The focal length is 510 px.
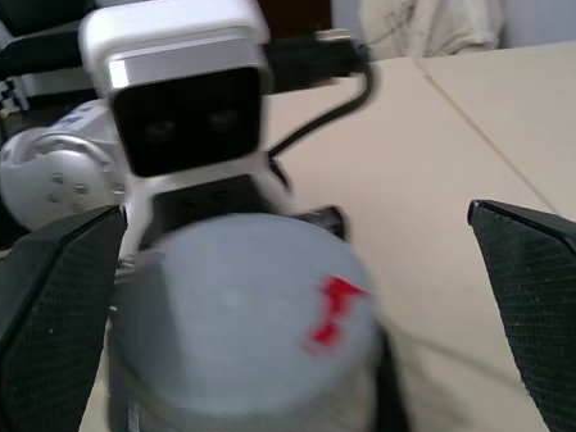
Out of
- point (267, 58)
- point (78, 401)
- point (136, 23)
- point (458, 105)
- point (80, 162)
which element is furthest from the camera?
point (458, 105)

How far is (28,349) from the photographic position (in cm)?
6.1

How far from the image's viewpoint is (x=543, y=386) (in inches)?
3.20

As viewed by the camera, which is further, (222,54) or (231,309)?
(222,54)

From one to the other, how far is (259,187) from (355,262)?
72 mm

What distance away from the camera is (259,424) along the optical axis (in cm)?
7.9

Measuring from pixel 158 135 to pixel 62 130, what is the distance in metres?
0.12

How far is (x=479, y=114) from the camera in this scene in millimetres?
556

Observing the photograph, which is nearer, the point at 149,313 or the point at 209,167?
the point at 149,313

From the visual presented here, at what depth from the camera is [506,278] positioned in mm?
92

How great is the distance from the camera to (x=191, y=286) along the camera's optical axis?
0.09m

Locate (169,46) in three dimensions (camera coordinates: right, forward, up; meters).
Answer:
(-0.029, 0.121, 0.042)

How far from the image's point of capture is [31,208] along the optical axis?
0.24 m

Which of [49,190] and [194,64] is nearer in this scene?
[194,64]

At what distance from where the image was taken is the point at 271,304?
8.8 cm

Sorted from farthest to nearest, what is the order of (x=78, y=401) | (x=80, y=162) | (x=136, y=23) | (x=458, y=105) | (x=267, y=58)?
(x=458, y=105), (x=80, y=162), (x=267, y=58), (x=136, y=23), (x=78, y=401)

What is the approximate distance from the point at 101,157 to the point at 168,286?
153 mm

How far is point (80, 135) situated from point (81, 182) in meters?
0.02

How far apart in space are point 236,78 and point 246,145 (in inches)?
1.12

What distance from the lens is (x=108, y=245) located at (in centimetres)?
8.9

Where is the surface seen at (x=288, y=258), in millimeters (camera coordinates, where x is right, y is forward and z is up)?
(0, 96, -8)

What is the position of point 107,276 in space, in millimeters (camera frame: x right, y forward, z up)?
(-32, 89, -11)
